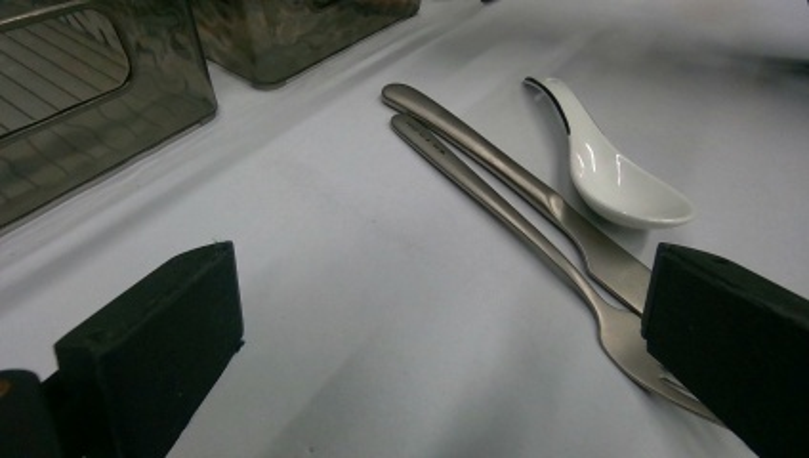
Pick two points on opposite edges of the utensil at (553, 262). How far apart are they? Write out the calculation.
Real size ≈ 15.4 cm
Edges: (425, 126), (694, 413)
Size in pixels = √((694 − 425)² + (413 − 126)²) = 393 px
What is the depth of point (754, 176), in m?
0.207
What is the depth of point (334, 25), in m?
0.231
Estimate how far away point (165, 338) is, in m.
0.062
